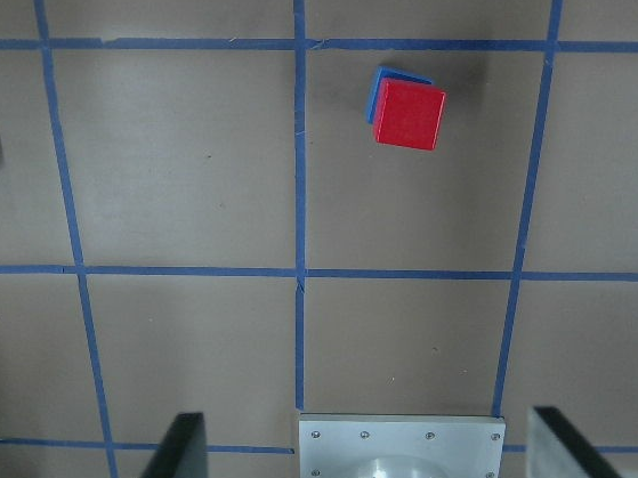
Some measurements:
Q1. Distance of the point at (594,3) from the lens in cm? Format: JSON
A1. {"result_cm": 48.1}

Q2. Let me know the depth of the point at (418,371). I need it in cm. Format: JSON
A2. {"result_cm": 63.0}

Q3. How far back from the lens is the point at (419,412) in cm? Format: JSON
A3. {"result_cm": 65.2}

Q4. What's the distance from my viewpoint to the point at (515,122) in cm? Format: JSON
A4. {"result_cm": 52.3}

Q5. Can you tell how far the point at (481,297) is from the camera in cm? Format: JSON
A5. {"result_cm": 59.3}

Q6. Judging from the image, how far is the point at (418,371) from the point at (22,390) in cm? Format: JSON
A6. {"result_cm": 48.4}

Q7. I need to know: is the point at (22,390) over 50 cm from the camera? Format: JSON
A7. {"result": true}

